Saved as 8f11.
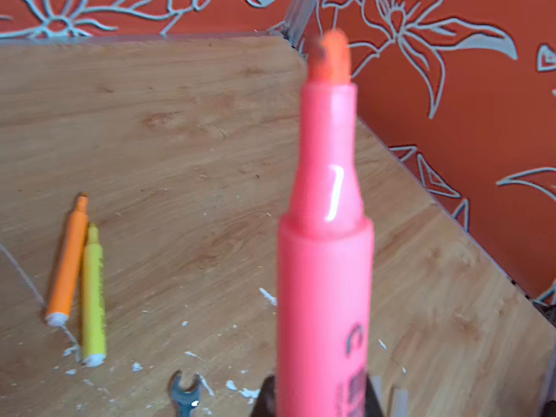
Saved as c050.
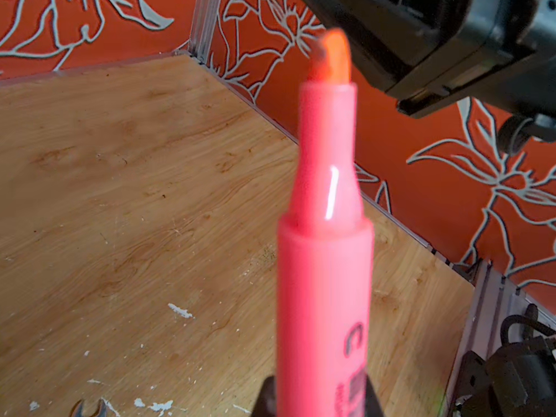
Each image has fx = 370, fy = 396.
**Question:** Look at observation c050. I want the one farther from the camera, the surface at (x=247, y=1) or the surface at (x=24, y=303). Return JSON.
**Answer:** {"value": "surface at (x=247, y=1)"}

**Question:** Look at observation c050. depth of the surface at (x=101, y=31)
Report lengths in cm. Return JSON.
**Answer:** {"value_cm": 65.8}

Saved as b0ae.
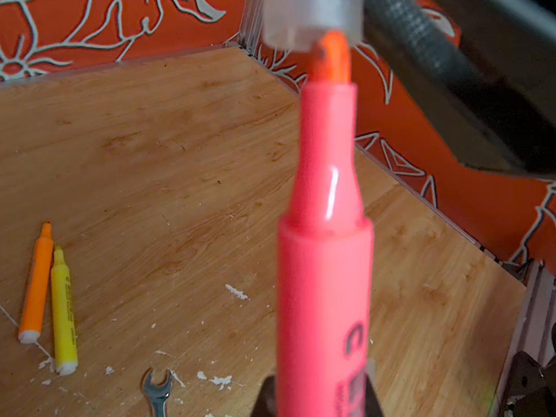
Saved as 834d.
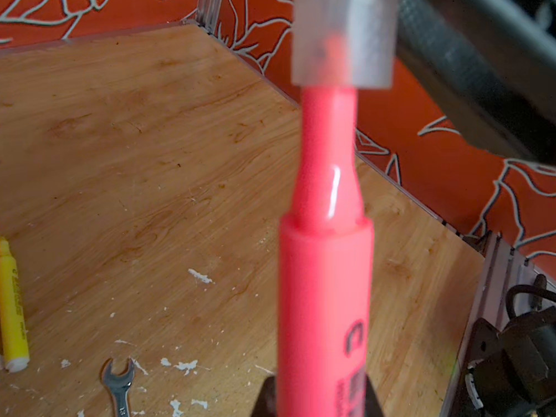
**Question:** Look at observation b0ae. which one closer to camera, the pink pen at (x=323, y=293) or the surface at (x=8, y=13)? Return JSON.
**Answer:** {"value": "pink pen at (x=323, y=293)"}

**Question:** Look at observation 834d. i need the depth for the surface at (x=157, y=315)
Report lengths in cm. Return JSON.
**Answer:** {"value_cm": 38.9}

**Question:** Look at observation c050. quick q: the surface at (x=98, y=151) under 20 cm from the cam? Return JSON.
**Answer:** {"value": false}

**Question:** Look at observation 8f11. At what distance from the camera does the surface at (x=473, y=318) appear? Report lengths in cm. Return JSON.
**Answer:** {"value_cm": 50.4}

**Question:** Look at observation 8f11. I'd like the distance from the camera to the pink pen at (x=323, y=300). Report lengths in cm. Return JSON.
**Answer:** {"value_cm": 5.6}

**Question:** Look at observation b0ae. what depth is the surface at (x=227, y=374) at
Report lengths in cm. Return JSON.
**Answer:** {"value_cm": 38.0}

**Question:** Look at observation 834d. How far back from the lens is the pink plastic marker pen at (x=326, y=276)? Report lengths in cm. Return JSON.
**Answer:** {"value_cm": 5.4}

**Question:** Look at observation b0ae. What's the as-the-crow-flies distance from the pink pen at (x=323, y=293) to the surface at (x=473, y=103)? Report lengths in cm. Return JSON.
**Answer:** {"value_cm": 4.9}

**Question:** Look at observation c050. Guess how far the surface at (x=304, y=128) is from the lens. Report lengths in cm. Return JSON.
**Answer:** {"value_cm": 5.2}

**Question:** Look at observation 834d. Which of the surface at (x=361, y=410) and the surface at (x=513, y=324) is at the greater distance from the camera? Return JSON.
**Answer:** {"value": "surface at (x=513, y=324)"}

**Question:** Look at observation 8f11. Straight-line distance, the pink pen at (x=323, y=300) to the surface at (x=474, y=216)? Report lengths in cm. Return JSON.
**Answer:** {"value_cm": 72.1}

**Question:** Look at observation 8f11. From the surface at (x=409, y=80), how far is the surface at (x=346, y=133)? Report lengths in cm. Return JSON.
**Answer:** {"value_cm": 70.7}

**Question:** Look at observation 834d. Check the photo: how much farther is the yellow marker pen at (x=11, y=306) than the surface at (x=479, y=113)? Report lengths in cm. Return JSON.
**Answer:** {"value_cm": 26.6}

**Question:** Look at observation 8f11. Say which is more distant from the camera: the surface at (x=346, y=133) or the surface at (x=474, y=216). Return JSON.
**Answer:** {"value": "surface at (x=474, y=216)"}

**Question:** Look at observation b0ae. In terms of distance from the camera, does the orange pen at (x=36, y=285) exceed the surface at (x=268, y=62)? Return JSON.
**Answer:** {"value": false}

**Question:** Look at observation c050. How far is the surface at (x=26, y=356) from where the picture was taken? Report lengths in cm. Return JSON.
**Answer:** {"value_cm": 35.7}

